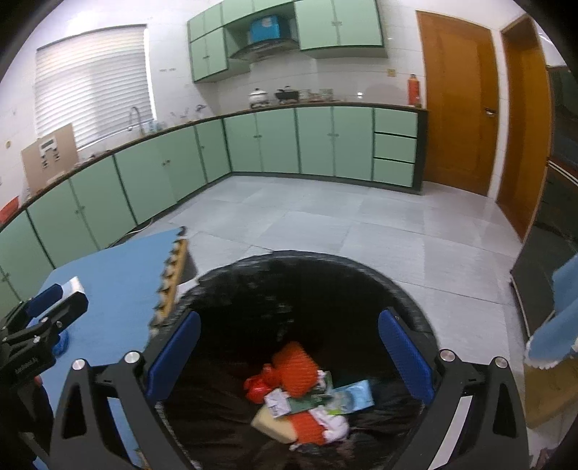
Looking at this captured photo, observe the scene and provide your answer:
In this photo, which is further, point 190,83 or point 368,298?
point 190,83

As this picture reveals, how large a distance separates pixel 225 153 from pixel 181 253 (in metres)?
2.371

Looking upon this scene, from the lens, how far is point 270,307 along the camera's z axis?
34.2 cm

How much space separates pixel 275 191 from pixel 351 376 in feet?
6.089

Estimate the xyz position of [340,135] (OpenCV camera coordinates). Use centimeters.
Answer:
(45.7, -98.8, 178.4)

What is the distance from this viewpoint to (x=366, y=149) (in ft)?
5.745

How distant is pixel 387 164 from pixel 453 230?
2.713 feet

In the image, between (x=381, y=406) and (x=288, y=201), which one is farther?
(x=288, y=201)

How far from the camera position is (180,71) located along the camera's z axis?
1.922 meters

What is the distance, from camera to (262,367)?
375mm

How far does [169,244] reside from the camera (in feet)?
1.421

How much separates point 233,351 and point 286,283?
0.469ft

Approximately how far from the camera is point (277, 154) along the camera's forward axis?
220.1 centimetres

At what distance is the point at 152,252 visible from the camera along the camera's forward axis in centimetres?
42.2

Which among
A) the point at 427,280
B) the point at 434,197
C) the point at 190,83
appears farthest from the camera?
the point at 190,83

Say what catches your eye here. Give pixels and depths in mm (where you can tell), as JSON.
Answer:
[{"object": "black-lined trash bin", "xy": [307, 259], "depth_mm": 333}, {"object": "orange net", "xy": [294, 367]}, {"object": "milk carton", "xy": [352, 396], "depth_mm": 285}, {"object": "red bag", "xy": [258, 387], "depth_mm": 348}]

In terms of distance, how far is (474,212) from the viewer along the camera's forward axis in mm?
1453

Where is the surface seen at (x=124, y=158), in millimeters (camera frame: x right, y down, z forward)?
(-1374, -726, 1359)
